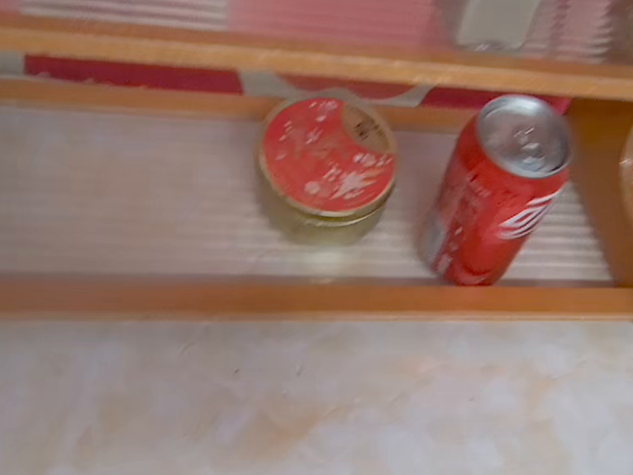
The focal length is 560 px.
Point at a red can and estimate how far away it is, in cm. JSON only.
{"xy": [506, 177], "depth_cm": 29.0}
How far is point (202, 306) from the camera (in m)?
0.32
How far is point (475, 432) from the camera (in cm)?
32.8
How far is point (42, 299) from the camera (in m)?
0.31
